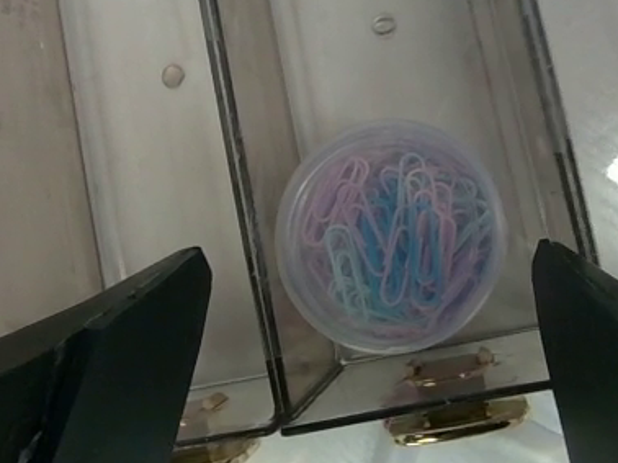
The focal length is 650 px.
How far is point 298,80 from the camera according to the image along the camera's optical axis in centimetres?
22.2

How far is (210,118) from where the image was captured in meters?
0.232

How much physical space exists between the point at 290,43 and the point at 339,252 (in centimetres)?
8.7

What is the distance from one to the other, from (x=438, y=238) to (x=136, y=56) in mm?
137

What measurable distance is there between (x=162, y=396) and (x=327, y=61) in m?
0.133

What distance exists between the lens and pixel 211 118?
0.231 m

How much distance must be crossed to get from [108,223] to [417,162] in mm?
125

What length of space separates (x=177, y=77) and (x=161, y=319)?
133 mm

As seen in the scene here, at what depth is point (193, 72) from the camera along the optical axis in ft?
0.765

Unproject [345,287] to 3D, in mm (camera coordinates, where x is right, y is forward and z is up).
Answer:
(10, 174, -15)

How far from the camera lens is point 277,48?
0.220 m

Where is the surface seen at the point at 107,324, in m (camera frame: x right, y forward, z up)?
(-0.030, 0.104, -0.014)

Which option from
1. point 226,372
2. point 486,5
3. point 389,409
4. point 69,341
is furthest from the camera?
point 226,372

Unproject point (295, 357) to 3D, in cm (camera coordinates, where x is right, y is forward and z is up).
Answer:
(-0.3, 16.6, -3.1)

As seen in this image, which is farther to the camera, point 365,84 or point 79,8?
point 79,8

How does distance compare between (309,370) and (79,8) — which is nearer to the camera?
(309,370)

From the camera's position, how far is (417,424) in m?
0.164

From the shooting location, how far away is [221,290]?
23.0 cm

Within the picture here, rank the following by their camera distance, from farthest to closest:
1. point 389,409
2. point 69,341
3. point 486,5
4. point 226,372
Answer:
point 226,372 → point 486,5 → point 389,409 → point 69,341

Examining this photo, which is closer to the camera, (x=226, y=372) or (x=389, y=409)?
(x=389, y=409)

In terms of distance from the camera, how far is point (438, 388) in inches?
6.30

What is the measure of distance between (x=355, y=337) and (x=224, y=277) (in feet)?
0.234

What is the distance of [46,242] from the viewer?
0.212 meters
